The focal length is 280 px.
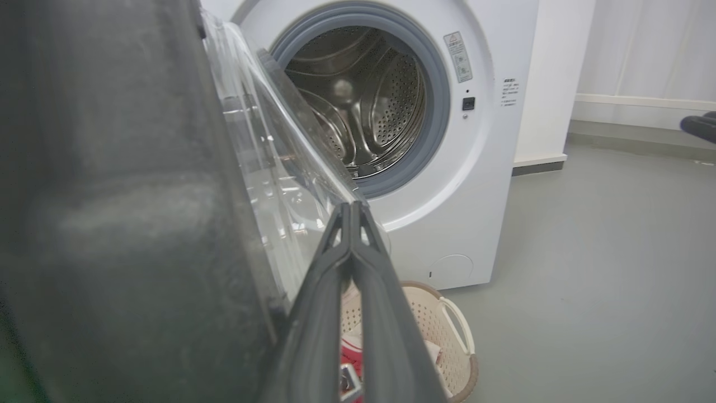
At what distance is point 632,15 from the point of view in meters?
1.282

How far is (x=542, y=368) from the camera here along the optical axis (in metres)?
0.534

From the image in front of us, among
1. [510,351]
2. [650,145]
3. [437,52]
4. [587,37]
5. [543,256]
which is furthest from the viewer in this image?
[650,145]

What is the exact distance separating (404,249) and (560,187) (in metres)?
0.913

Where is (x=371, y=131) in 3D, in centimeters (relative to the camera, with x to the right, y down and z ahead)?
(5.5, -20.2, 90.3)

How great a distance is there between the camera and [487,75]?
0.471m

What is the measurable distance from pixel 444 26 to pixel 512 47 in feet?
0.388

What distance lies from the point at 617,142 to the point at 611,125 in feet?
0.758

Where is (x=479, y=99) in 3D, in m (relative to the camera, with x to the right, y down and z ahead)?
(0.225, -0.170, 0.494)

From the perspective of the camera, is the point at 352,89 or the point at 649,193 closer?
the point at 352,89

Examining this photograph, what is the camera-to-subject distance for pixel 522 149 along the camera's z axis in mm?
1185

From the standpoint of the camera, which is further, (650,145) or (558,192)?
(650,145)

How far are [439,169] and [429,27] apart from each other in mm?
255

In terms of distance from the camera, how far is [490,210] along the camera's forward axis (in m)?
0.591

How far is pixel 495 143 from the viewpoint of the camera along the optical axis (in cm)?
51.7

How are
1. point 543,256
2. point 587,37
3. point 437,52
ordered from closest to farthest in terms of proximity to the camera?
point 437,52
point 543,256
point 587,37

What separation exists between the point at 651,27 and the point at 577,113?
0.506 meters

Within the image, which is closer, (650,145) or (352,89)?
(352,89)

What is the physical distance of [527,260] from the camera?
793 millimetres

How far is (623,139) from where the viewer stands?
136.0 centimetres

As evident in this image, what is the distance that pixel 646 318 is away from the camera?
584 millimetres

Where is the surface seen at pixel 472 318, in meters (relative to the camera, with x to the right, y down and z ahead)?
(0.283, 0.300, 0.651)

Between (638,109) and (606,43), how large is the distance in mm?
422
